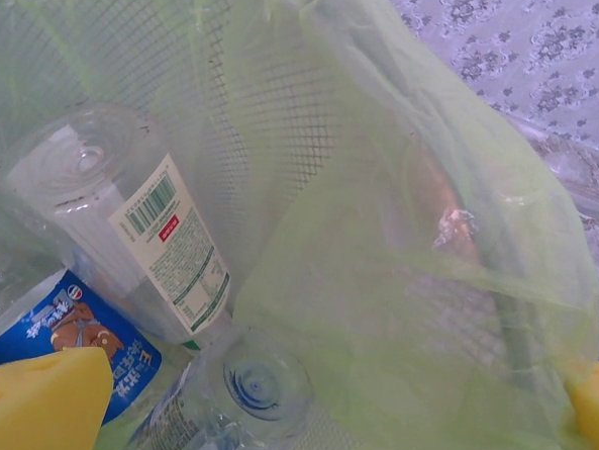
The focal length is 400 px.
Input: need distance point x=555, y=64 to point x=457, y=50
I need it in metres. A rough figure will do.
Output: 0.12
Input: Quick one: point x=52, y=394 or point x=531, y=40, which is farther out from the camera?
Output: point x=531, y=40
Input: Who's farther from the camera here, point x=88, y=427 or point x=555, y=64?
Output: point x=555, y=64
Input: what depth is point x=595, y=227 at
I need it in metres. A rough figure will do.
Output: 0.49
